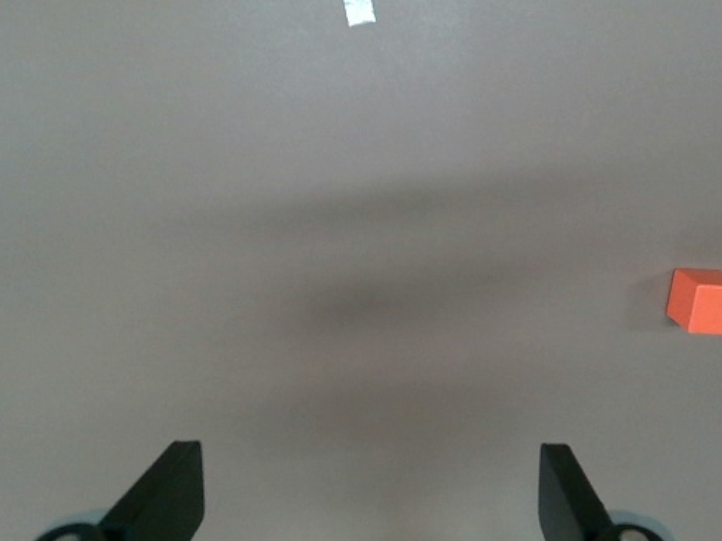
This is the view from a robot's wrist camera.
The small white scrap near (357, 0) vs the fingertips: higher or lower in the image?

higher

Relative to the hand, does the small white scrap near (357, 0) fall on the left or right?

left

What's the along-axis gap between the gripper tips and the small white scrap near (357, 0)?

35.1 centimetres

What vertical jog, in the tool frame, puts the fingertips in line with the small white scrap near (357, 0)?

23.9 centimetres up

